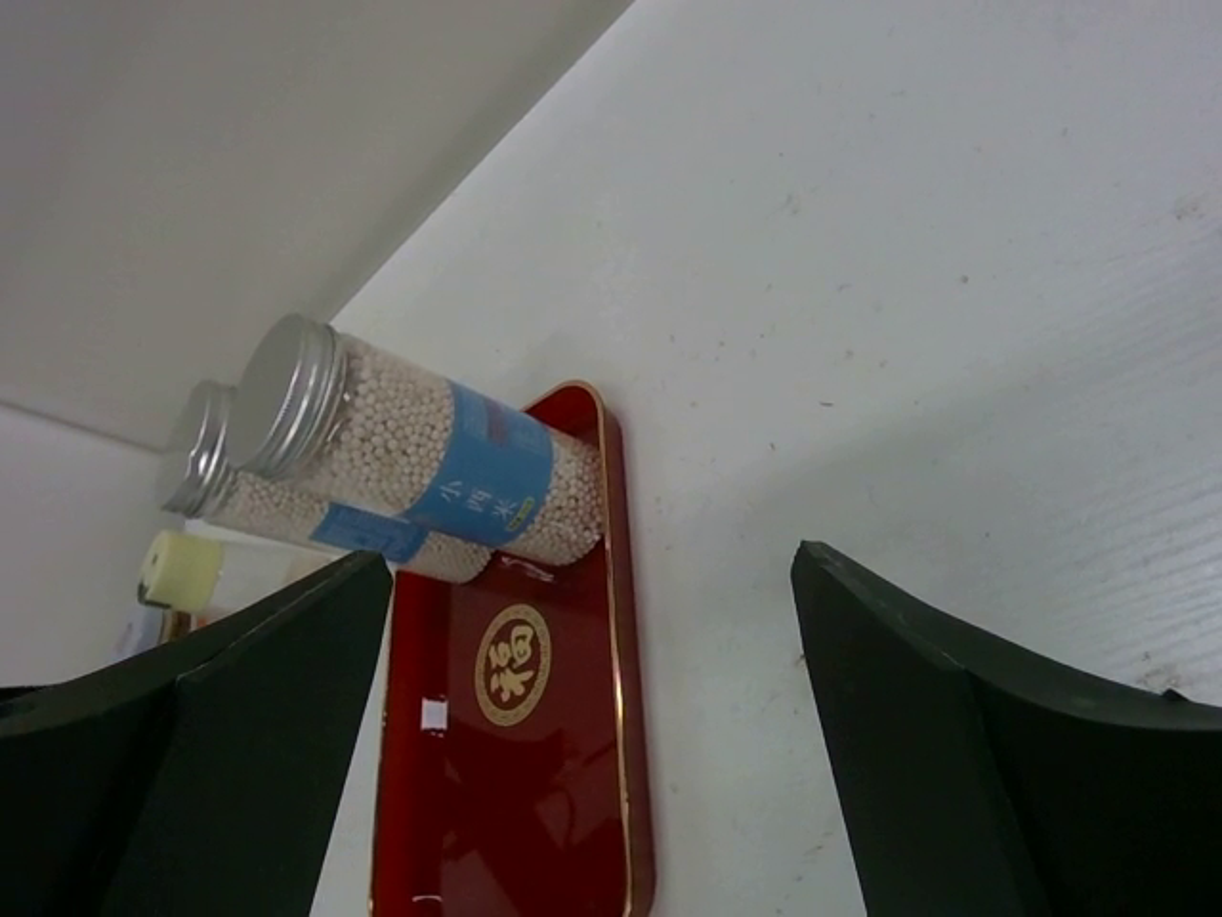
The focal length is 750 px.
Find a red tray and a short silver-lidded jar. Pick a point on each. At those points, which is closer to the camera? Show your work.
Red tray: pixel (516, 778), depth: about 32.7 cm
Short silver-lidded jar: pixel (346, 421), depth: about 25.2 cm
Depths: 25.2 < 32.7
Answer: short silver-lidded jar
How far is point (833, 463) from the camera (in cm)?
26.5
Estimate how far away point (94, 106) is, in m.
0.518
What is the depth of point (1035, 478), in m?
0.215
